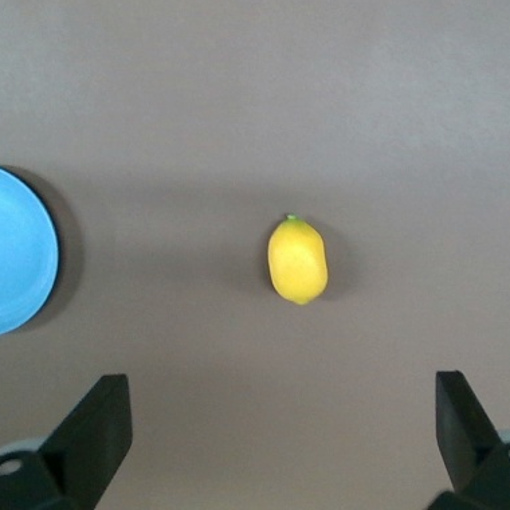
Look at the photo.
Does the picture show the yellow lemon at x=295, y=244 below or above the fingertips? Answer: The yellow lemon at x=295, y=244 appears above the fingertips in the picture.
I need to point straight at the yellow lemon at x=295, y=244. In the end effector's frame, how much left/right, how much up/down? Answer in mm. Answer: Go 8 mm left and 35 mm down.
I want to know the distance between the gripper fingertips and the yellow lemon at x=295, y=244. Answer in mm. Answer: 350 mm away.
